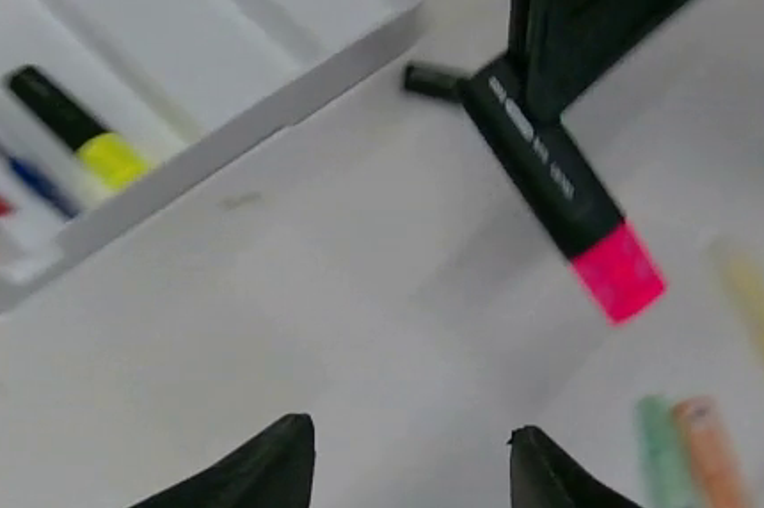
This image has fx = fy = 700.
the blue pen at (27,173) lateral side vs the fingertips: left
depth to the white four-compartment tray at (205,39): 47.5 cm
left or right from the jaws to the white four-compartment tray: left
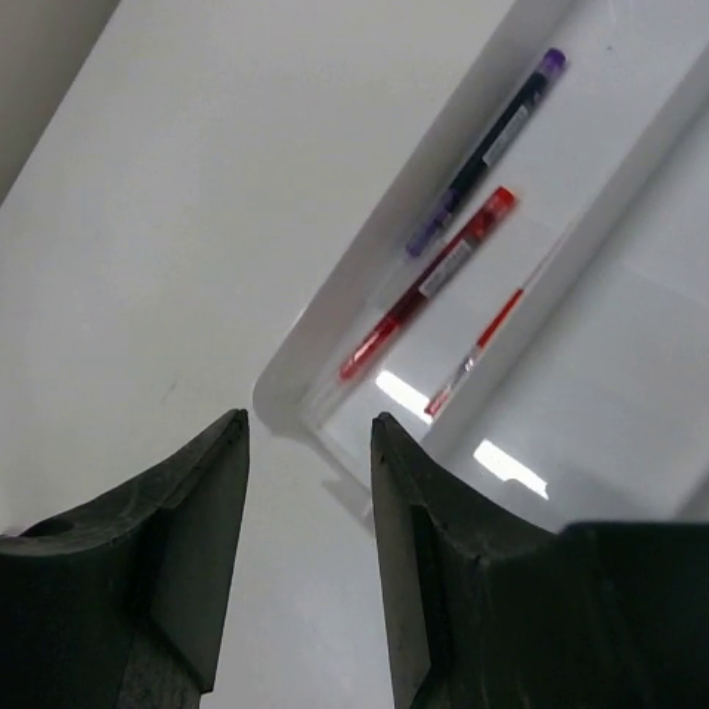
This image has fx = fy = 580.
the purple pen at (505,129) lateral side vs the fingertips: right
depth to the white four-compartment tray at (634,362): 21.4 cm
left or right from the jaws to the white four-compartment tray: right
